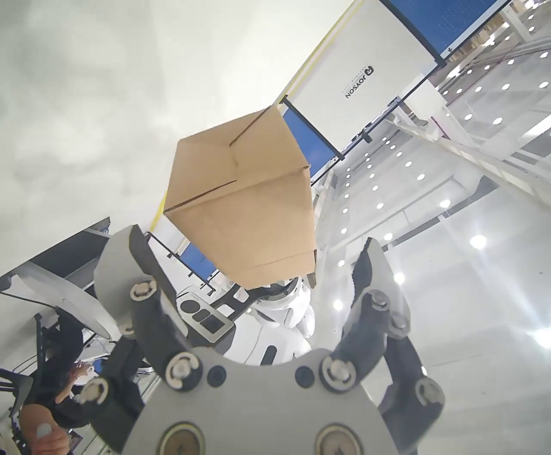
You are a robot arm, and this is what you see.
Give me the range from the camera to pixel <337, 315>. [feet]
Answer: Approximately 18.3 feet.
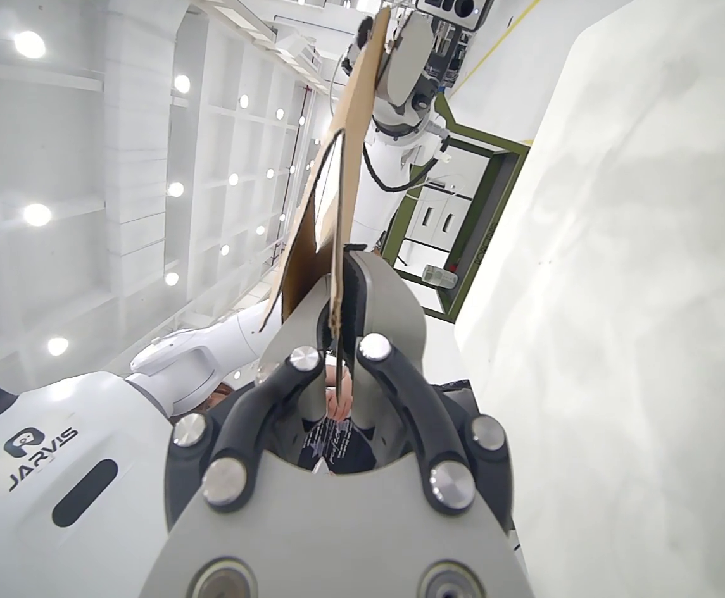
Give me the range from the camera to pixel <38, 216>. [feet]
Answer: Approximately 9.4 feet.
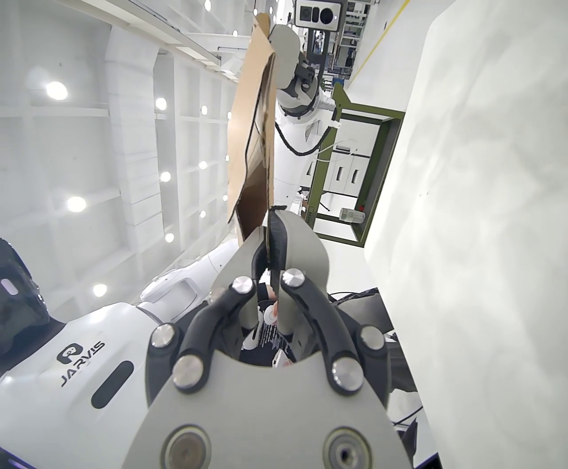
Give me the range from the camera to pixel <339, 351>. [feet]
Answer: Approximately 0.2 feet.
